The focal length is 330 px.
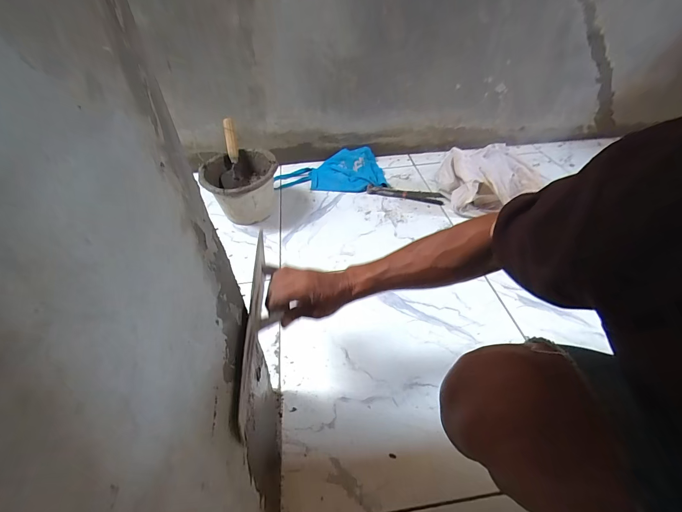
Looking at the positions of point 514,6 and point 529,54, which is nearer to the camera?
point 514,6

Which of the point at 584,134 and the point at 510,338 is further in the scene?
the point at 584,134

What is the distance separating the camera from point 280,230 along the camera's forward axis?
3.207ft

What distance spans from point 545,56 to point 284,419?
139.7 cm

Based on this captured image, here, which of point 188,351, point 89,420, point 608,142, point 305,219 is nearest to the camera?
point 89,420

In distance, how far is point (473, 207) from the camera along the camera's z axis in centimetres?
98.6

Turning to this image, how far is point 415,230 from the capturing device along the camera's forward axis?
960 millimetres

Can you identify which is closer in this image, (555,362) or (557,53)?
(555,362)

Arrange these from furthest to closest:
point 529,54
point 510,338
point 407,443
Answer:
point 529,54
point 510,338
point 407,443

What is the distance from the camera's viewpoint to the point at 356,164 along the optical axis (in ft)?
3.897

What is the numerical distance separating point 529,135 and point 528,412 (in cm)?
138.8

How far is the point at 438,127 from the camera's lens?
4.134ft

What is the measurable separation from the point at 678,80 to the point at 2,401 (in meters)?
1.898

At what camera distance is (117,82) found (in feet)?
0.664

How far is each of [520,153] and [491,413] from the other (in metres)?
1.323

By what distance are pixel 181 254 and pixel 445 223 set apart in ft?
2.751

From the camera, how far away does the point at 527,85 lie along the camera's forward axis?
3.962ft

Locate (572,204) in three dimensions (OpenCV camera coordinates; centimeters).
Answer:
(20.8, -4.6, 29.4)

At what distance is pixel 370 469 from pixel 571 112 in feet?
4.788

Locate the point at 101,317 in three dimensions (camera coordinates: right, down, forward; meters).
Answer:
(-0.117, 0.030, 0.160)

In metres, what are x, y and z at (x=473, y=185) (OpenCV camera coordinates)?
(0.384, -0.205, 0.950)

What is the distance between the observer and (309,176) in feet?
3.960

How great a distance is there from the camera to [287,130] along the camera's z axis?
47.26 inches
